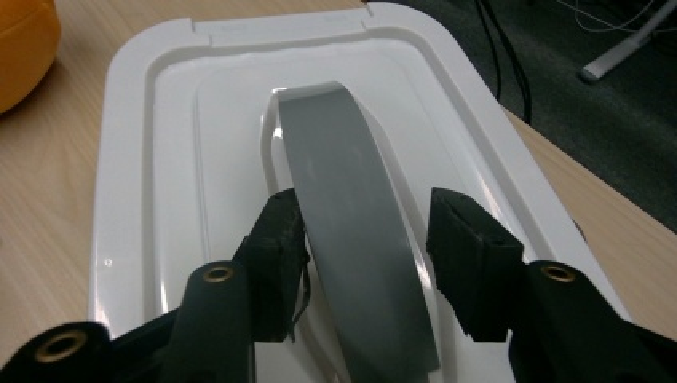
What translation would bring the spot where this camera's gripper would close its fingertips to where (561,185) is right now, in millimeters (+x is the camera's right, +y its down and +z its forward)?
(193, -14, 197)

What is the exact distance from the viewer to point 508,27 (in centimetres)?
147.4

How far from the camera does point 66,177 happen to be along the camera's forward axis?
0.26 metres

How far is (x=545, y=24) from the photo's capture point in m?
1.51

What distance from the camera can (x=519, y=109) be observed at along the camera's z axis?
125.1cm

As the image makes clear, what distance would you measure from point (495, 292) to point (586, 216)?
28.9cm

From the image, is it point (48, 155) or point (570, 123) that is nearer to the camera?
point (48, 155)

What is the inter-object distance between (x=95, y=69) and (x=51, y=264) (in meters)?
0.19

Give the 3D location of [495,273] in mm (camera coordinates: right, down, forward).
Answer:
(33, 17, 72)

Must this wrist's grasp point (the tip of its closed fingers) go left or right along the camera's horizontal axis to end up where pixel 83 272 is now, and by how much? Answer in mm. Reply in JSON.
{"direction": "left", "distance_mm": 181}

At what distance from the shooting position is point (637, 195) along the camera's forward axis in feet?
3.64

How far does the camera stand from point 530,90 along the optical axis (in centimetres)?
130.0

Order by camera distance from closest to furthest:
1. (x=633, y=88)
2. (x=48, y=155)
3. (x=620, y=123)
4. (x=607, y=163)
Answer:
(x=48, y=155), (x=607, y=163), (x=620, y=123), (x=633, y=88)

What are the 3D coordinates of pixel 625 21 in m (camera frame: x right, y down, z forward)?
(1.289, -0.766, 1.541)

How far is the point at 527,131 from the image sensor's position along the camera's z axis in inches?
13.10

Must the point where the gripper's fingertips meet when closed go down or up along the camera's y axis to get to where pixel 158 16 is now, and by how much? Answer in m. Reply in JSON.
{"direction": "up", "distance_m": 0.193}

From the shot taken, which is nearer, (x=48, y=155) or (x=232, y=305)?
(x=232, y=305)

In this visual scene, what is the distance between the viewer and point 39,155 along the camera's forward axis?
0.887 feet

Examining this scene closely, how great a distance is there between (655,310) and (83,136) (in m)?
0.47

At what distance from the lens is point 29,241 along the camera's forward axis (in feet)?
0.78

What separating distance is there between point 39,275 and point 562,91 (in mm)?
1576

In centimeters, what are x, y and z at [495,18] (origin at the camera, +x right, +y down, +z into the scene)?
(69.0, -75.8, 149.6)

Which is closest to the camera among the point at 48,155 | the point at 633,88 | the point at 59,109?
the point at 48,155

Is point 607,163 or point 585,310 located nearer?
point 585,310

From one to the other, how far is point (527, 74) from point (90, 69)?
1452 mm

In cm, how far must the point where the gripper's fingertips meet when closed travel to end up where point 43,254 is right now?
24.6

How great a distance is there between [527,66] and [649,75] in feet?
1.71
